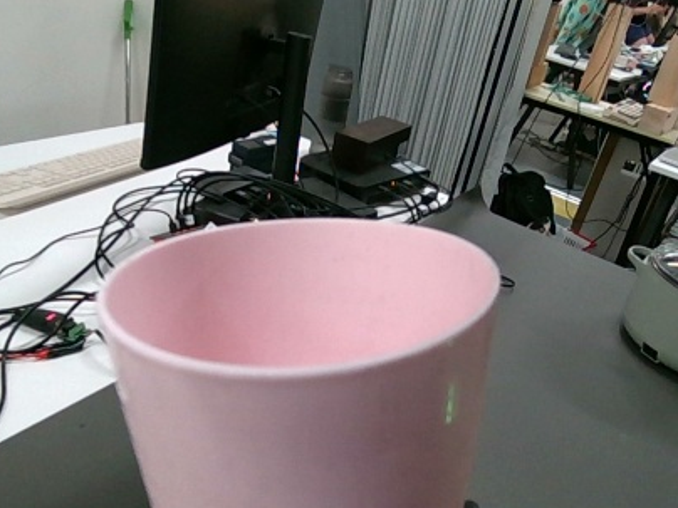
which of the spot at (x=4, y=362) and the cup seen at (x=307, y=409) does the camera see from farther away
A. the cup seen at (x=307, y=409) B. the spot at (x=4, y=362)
B.

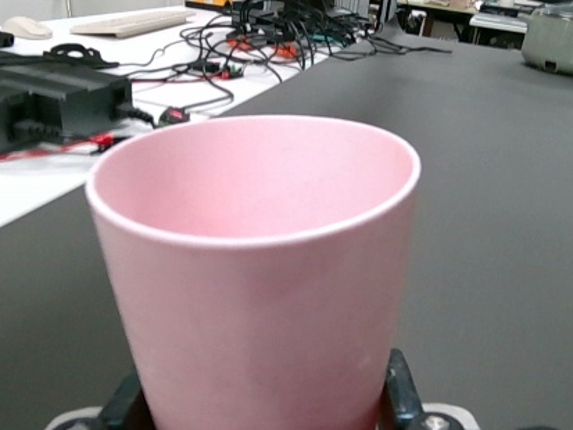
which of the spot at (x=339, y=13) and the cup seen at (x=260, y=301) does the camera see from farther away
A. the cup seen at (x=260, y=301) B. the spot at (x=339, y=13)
B.

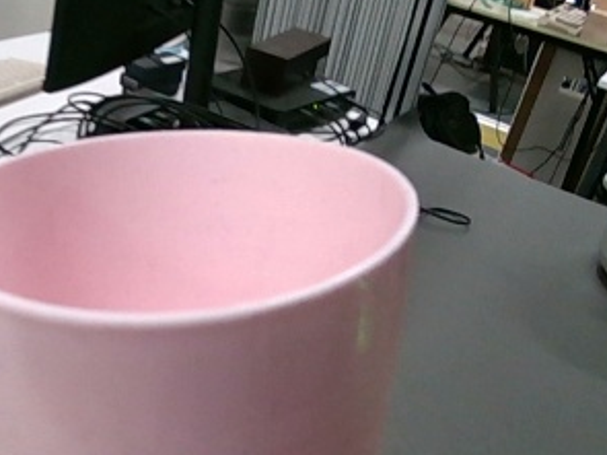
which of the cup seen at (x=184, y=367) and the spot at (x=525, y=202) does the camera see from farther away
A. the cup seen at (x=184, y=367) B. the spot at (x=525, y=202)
B.

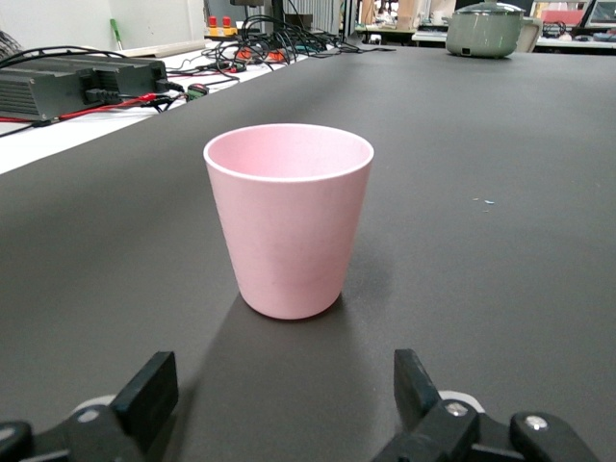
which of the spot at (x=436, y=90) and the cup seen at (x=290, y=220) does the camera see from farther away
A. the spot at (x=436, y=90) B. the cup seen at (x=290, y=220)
A.

